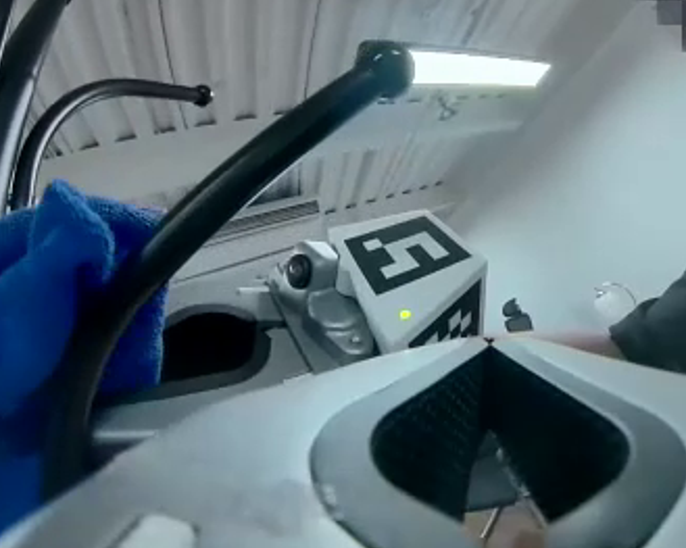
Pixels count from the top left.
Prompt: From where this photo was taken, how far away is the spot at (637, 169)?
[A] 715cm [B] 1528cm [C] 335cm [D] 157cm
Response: [D] 157cm

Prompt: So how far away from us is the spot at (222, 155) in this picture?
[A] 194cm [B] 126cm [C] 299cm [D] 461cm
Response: [A] 194cm

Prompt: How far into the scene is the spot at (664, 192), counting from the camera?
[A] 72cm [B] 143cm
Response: [B] 143cm

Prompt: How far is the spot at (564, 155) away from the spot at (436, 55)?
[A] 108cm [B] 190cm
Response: [B] 190cm

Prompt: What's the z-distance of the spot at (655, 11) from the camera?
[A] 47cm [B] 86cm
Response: [B] 86cm

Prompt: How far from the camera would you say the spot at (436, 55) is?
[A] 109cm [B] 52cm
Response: [A] 109cm

